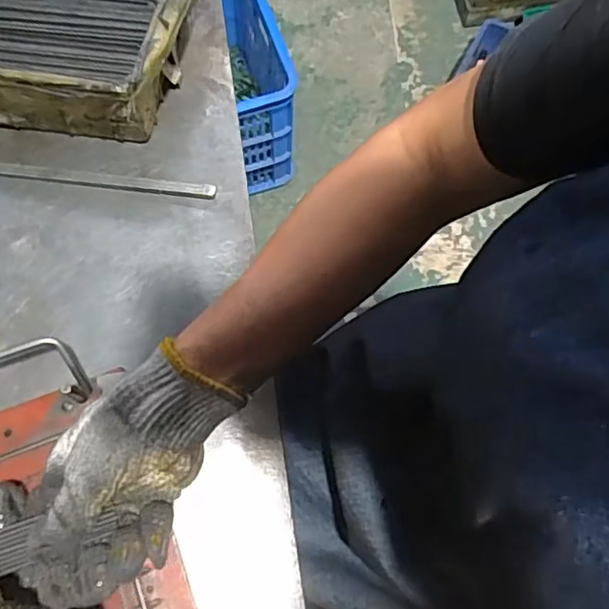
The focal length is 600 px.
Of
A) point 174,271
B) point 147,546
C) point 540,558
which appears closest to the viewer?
point 540,558

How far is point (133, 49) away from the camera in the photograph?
0.492 metres

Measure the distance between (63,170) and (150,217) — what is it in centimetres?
8.3

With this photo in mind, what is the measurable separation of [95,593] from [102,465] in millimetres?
66

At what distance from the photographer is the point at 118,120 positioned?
0.455 m

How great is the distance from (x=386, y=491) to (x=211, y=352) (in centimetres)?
24.9

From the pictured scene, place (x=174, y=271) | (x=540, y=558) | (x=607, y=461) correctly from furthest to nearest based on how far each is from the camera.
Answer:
(x=174, y=271) → (x=540, y=558) → (x=607, y=461)

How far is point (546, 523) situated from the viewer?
10.12 inches

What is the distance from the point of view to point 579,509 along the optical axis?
24.2 cm

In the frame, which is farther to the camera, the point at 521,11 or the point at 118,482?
the point at 521,11

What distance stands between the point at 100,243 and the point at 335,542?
348mm

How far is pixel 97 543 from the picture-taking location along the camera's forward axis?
337 millimetres

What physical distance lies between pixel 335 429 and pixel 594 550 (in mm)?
294

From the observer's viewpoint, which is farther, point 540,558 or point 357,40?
point 357,40

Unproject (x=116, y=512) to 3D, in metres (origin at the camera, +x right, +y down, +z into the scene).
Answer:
(-0.111, 0.121, 0.346)

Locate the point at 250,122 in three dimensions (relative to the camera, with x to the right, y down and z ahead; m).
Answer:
(-0.098, -0.323, 1.040)

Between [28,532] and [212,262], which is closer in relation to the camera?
[28,532]

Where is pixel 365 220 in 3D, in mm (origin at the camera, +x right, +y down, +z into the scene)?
(34, -49, 341)

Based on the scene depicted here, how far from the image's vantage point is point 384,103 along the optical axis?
1.344 m

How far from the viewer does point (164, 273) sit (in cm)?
45.4

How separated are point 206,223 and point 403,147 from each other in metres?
0.189

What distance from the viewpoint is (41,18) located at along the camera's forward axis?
1.618 feet

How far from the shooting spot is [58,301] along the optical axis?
442 mm
